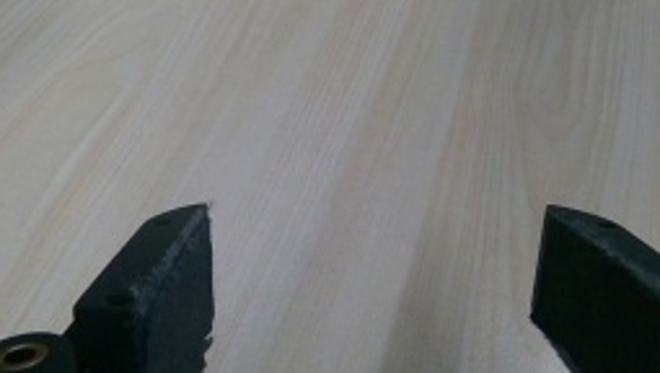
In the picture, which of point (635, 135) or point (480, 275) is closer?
point (480, 275)

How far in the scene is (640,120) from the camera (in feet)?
0.66

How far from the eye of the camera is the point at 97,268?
0.546 ft

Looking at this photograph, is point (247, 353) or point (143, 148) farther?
point (143, 148)

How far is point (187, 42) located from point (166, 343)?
0.18 metres

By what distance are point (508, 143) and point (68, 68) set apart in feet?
0.56

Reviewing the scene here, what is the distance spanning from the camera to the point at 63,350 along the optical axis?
0.220ft

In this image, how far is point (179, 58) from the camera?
0.738ft

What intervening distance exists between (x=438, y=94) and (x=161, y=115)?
0.10 meters

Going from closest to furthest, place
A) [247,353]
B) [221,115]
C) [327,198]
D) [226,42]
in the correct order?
[247,353] < [327,198] < [221,115] < [226,42]

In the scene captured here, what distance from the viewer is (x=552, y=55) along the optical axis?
22.4 cm

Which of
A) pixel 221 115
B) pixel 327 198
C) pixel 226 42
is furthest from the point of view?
pixel 226 42

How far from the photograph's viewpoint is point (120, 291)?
7.4cm

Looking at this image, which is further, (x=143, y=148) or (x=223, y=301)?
(x=143, y=148)

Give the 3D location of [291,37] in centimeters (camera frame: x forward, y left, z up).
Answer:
(23.2, 1.6, 6.1)

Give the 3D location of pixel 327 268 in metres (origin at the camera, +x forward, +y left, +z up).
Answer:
(0.166, 0.001, -0.024)

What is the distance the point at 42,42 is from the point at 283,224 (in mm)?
139

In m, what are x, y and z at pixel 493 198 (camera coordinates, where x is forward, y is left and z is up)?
(0.181, -0.052, -0.004)

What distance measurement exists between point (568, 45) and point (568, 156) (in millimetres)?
60

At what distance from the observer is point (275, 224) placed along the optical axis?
176 millimetres

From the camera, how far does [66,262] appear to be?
0.17 m

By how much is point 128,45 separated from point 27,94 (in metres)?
0.04

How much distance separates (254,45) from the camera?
0.23 meters
